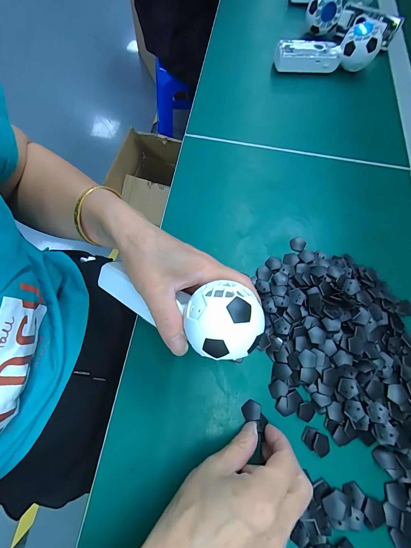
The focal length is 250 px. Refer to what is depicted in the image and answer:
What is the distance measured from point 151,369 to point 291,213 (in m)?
0.27

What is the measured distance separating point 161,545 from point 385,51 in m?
0.80

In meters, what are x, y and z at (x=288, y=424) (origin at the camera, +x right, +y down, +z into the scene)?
(0.082, 0.149, 0.244)

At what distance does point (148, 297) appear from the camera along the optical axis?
194 mm

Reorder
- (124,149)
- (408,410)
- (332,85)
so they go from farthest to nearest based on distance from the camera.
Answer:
(124,149) > (332,85) > (408,410)

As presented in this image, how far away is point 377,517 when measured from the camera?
21.9 cm

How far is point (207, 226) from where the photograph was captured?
340 mm

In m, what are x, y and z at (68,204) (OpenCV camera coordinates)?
(-0.138, -0.070, 0.247)

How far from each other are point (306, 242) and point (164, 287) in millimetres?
211

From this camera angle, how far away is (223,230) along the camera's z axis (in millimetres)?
329

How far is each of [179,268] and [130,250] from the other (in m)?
0.04

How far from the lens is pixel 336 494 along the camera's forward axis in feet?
0.72

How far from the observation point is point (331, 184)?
1.139ft

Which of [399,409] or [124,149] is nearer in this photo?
[399,409]

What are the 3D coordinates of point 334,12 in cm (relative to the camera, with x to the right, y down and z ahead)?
(24.6, -49.8, 46.9)

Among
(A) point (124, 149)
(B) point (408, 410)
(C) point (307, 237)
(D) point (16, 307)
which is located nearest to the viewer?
(D) point (16, 307)

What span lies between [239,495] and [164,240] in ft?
0.63

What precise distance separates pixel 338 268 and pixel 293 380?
143 mm

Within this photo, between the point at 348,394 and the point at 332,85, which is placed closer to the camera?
the point at 348,394

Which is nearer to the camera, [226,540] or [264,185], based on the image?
[226,540]

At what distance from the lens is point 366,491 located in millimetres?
225

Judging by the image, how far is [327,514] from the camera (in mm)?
217

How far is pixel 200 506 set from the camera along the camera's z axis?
6.65 inches
